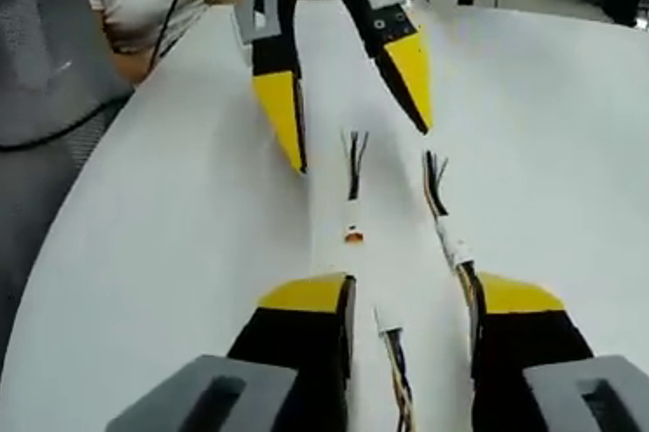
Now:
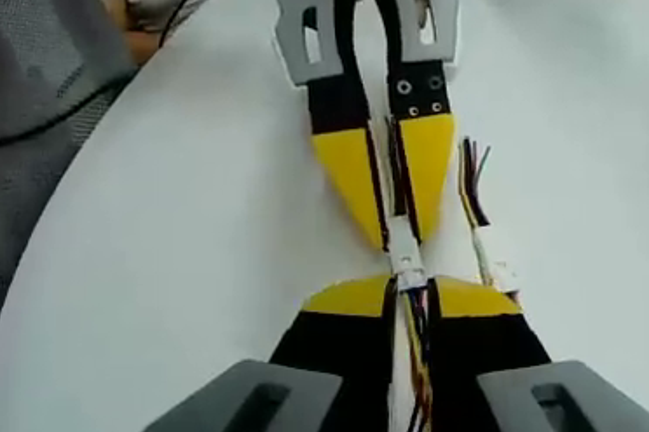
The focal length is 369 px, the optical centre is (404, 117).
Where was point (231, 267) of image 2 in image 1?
[243, 255]
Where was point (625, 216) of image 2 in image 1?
[561, 211]
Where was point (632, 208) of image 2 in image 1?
[567, 205]
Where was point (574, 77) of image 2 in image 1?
[520, 101]
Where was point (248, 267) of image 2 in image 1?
[258, 254]
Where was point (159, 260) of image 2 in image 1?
[179, 253]
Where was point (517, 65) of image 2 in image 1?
[470, 92]
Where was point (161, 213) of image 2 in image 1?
[176, 215]
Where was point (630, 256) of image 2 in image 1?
[566, 241]
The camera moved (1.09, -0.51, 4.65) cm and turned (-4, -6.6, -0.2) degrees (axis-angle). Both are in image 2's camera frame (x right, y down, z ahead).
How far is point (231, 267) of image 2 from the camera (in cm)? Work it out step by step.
Match in image 1: (243, 255)
Lens distortion: too large to triangulate
Estimated depth ~ 13.7 cm
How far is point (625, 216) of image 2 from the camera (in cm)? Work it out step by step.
Match in image 1: (561, 211)
Lens distortion: too large to triangulate
Estimated depth ~ 16.3 cm
